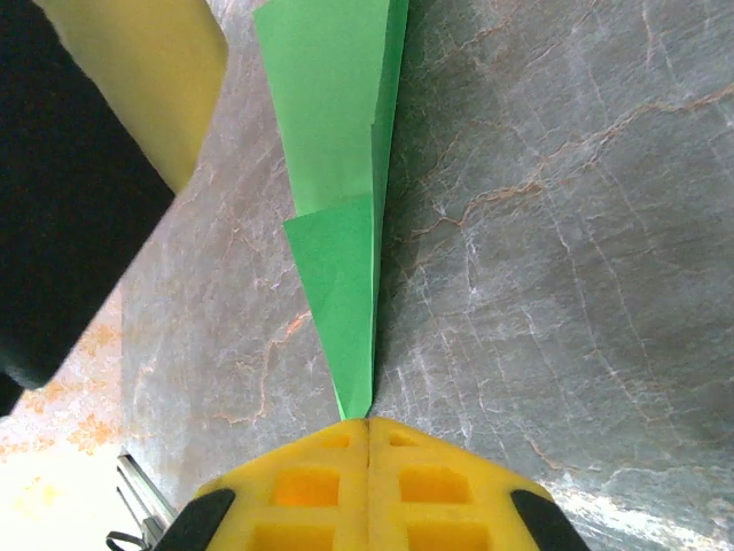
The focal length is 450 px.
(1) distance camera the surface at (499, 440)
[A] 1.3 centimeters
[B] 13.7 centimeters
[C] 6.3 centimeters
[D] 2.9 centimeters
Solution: B
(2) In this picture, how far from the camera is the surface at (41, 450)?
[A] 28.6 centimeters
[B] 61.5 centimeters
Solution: B
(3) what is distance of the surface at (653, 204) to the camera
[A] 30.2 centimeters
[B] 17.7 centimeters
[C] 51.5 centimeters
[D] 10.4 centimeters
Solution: D
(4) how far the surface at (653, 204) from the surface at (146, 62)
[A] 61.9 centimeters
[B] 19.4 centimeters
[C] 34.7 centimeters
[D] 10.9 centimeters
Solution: D
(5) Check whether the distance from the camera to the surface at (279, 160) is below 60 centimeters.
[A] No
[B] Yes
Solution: B
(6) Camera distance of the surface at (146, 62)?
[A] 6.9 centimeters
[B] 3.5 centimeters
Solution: A
